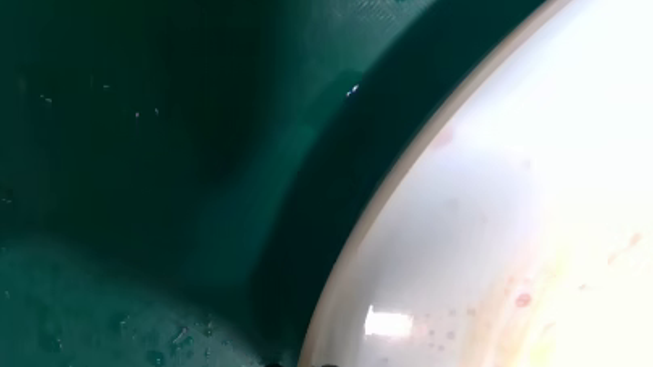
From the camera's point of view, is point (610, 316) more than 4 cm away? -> yes
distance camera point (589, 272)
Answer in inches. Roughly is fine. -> 4 in
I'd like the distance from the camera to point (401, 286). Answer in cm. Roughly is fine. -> 10 cm
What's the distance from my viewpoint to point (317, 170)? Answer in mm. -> 87 mm
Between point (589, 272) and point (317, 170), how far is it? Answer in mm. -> 57 mm
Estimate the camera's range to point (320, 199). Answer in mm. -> 89 mm
